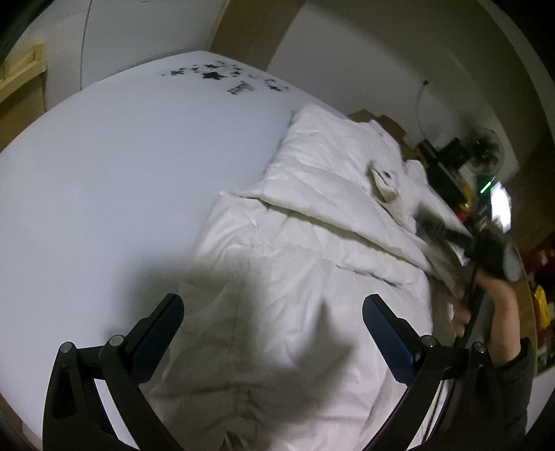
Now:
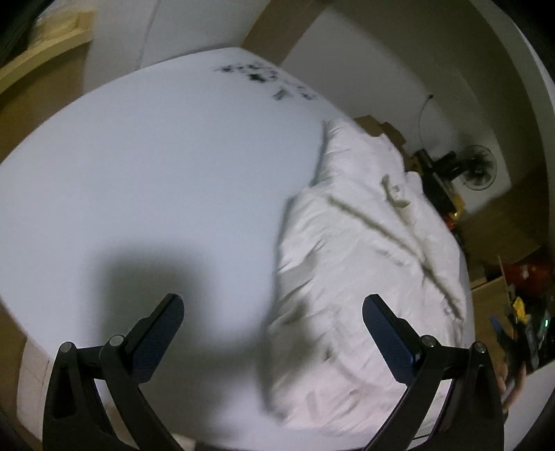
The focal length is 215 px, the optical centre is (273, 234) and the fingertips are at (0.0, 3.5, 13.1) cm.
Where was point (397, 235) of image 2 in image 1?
[385, 244]
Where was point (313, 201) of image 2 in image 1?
[233, 206]
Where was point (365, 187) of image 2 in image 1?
[336, 179]
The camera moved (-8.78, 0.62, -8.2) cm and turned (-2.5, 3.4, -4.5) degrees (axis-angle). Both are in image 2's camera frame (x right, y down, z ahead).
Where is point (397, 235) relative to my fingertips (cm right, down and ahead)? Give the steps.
Same point in image 1: (385, 244)
Lens distortion: too large to triangulate
Depth by eye ≈ 30.6 cm
Right of the camera ≈ 20.1 cm
Down from the camera ≈ 0.2 cm
Offset = (right, down, depth) - fingertips = (20.1, 0.2, 30.6) - (0.0, 3.5, 13.1) = (20.1, -3.3, 17.5) cm
Is that point where the fingertips would close? no
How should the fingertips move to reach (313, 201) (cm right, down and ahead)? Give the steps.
Same point in image 1: (233, 206)
Lens distortion: small
Corrected for the turn = (233, 206) rotated by (2.5, -3.4, 4.5) degrees = (222, 192)
Disparity in x = 222 - 313 = -91 px
Pixels from centre = 222 - 273 = -51 px
Depth = (focal length * move right - pixels from centre * move ahead) / disparity = (215 * (-8.78) - (-51) * (-8.2)) / (-91) = (-1887.7 - 418.2) / (-91) = -2305.9 / (-91) = 25.3 cm
Right of the camera ≈ 4.9 cm
Down from the camera ≈ -4.0 cm
Offset = (right, down, depth) - fingertips = (4.9, -4.0, 25.3) - (0.0, 3.5, 13.1) = (4.9, -7.5, 12.2) cm
Is that point where the fingertips would close? no
